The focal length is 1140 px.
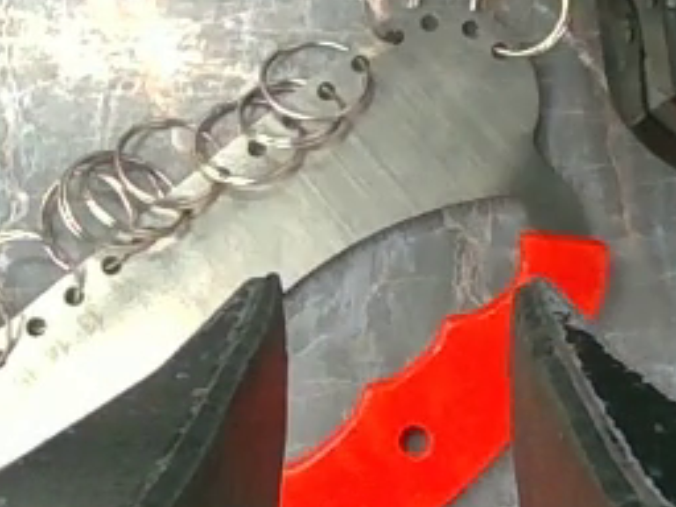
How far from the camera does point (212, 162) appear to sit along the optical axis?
25.4 cm

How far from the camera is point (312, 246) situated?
9.92 inches

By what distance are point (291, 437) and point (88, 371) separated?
0.149 ft

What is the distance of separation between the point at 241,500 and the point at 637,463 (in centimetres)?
3.6

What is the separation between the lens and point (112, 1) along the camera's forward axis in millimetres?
259

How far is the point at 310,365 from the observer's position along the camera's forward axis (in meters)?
0.249

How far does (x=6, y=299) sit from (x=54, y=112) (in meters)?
0.042

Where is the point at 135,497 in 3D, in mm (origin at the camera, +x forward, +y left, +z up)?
(81, 14, -17)

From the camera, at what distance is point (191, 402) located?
10.2 cm

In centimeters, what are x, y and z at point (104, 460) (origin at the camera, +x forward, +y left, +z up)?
(9.0, 1.8, -1.6)

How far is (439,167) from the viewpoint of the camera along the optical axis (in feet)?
0.829

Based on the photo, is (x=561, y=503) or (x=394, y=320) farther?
(x=394, y=320)

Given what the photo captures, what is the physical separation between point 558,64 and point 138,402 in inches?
7.04

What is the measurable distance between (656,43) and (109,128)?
0.120 m

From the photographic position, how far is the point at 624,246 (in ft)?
0.831

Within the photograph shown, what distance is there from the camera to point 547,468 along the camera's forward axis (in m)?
0.103

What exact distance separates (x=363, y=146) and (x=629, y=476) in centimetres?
17.5

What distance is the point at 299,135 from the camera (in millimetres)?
255

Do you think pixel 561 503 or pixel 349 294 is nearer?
pixel 561 503

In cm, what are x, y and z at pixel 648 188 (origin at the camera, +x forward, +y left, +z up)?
(25.5, -7.1, 1.5)
